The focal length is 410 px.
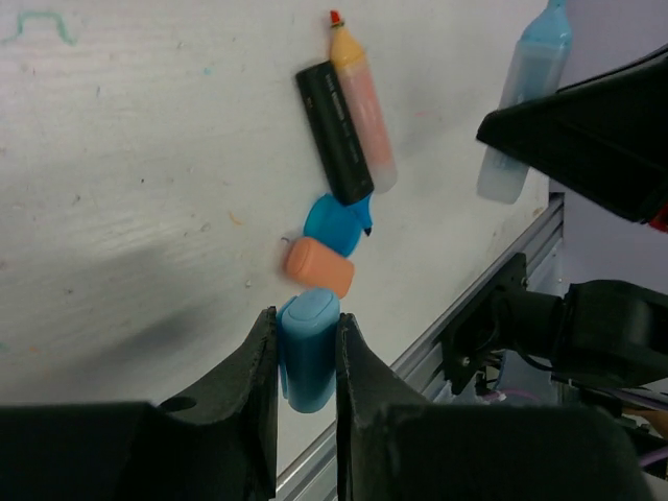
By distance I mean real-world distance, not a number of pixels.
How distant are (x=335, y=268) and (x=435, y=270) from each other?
15.0 centimetres

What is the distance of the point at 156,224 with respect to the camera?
0.523ft

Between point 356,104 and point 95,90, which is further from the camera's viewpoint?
point 356,104

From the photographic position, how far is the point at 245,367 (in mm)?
93

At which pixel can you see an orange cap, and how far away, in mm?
(319, 266), 208 mm

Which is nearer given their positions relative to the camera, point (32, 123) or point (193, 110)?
point (32, 123)

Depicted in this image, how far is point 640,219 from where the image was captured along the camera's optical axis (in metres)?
0.17

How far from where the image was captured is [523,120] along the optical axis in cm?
18.7

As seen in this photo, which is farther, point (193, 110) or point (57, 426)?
point (193, 110)

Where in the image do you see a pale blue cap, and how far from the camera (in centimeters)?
[307,360], 12.9 centimeters

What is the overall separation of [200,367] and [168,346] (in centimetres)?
2.0

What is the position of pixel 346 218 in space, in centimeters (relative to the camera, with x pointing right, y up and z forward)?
(0.3, 2.0, 22.9)

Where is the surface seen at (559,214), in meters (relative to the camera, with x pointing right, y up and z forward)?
(0.333, 0.060, 0.614)

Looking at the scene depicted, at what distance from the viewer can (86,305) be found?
0.472 feet

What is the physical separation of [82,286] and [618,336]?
361 mm

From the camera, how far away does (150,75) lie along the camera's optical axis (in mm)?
151

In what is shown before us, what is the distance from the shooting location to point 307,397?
5.39 inches

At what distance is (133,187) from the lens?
0.15 metres

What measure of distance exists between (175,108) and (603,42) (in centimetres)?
57.0
